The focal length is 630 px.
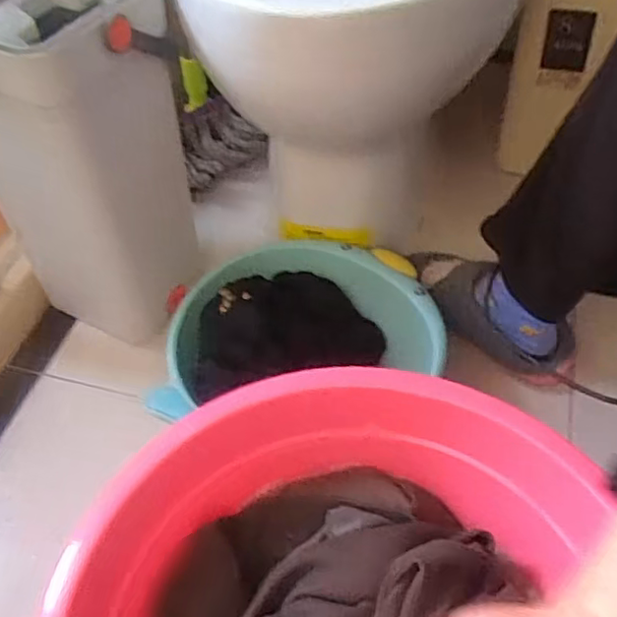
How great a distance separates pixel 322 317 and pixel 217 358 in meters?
0.123

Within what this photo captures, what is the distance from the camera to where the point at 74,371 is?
756 millimetres

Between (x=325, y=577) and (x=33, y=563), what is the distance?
1.097 feet

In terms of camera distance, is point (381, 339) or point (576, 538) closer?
point (576, 538)

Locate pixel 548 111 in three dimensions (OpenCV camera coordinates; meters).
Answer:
(0.337, -0.275, 0.910)

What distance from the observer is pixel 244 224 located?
0.945m

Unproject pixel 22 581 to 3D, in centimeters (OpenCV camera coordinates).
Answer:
(-28.9, 27.5, 61.6)

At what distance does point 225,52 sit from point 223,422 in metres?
0.302

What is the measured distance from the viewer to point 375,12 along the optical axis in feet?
1.571

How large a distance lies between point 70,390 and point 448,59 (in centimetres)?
54.1

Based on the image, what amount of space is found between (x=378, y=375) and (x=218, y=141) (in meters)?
0.590

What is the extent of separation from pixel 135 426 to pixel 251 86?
0.391 m

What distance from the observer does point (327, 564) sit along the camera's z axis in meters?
0.480

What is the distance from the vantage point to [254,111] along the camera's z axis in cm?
59.5

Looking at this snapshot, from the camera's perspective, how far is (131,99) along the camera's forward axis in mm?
602

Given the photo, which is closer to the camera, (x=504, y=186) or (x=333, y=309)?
(x=333, y=309)

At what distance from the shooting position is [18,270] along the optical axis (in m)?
0.778

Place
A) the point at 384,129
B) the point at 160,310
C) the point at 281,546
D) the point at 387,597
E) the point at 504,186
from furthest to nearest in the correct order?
the point at 504,186
the point at 160,310
the point at 384,129
the point at 281,546
the point at 387,597

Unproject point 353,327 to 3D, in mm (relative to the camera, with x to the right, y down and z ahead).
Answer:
(50, 21, 705)

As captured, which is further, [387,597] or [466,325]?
[466,325]

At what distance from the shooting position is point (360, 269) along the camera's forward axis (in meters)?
0.739

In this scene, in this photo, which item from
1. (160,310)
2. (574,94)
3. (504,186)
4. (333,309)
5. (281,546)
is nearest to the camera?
(281,546)

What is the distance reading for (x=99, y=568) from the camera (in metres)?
0.449
